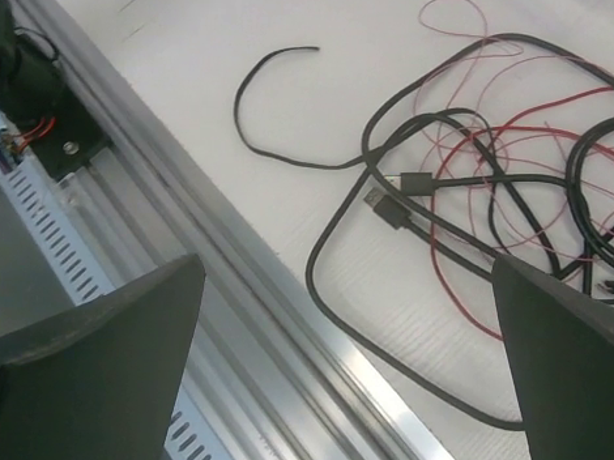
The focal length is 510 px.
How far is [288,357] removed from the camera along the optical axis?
42.2 cm

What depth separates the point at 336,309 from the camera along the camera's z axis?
1.388ft

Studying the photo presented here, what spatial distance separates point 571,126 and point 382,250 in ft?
0.64

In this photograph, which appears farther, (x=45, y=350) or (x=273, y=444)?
(x=273, y=444)

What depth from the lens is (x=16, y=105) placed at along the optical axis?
0.51 m

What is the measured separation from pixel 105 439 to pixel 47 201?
487 millimetres

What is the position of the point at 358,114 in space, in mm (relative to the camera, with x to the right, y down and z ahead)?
(49, -108, 470)

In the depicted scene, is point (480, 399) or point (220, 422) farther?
point (220, 422)

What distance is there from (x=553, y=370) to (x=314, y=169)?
1.230ft

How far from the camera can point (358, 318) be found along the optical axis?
41.6 centimetres

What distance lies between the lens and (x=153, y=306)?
11.8 centimetres

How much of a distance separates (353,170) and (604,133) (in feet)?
0.68

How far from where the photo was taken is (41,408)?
7.8cm

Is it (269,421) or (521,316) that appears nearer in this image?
(521,316)

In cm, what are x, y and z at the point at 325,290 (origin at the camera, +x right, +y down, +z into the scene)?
(1.7, 5.1, 43.0)

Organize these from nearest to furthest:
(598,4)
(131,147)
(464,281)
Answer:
(464,281)
(598,4)
(131,147)

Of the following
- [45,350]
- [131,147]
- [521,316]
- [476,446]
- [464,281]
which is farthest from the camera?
[131,147]

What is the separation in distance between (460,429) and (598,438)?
31.7cm

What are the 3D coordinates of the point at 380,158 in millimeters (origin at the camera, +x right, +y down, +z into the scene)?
(66, -63, 445)

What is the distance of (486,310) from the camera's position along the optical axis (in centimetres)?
39.2

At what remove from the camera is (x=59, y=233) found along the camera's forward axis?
0.51m

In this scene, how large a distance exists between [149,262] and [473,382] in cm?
29.9

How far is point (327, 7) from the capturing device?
0.52 metres
